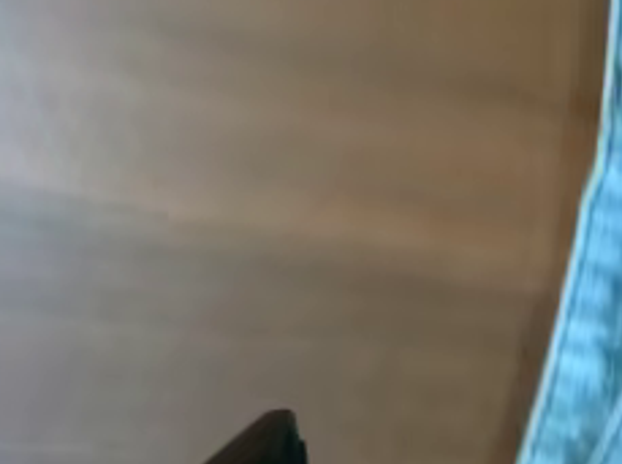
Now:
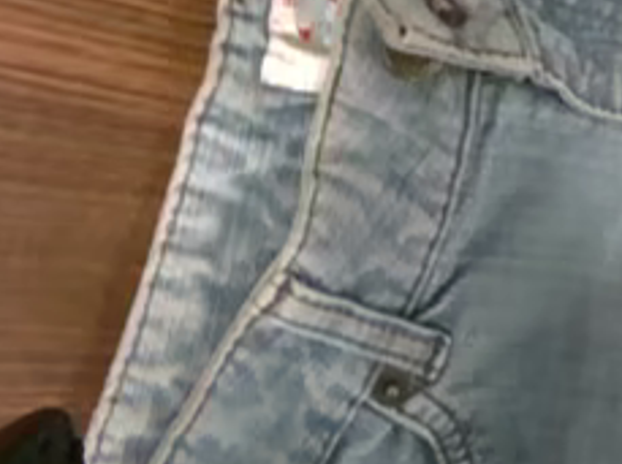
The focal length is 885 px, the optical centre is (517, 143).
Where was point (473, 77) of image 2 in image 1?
out of view
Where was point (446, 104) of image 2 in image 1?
out of view
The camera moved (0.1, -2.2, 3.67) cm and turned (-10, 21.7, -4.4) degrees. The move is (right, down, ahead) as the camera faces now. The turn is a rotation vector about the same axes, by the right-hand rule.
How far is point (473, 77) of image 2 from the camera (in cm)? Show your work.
Match in image 1: out of view, so can't triangulate
Depth ≈ 23.6 cm
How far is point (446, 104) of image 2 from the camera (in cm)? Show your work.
Match in image 1: out of view, so can't triangulate
Depth ≈ 23.3 cm
